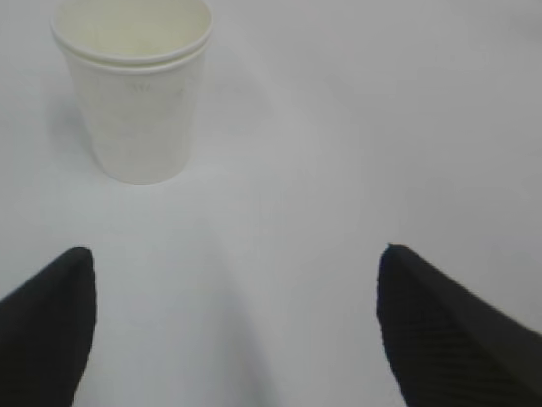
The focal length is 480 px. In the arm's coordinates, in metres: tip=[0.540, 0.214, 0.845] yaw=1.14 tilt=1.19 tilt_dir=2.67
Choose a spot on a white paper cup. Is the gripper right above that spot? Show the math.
White paper cup: pixel (135, 84)
Going straight down, the gripper lands: below the picture
Error right in the picture ≈ -0.040 m
Error up in the picture ≈ 0.102 m
Picture right, in the arm's axes = (cos(yaw), sin(yaw)) = (cos(1.14), sin(1.14)) = (0.418, 0.909)
Picture up, in the arm's axes = (-sin(yaw), cos(yaw)) = (-0.909, 0.418)
Move = error right × picture right + error up × picture up = -0.040 × (0.418, 0.909) + 0.102 × (-0.909, 0.418) = (-0.109, 0.006) m
New position = tip + move = (0.540, 0.214) + (-0.109, 0.006) = (0.431, 0.220) m
Length of the move = √((-0.109)² + 0.006²) = 0.109 m
Lined up (within 0.02 m)? 0.109 ≥ 0.02, so no
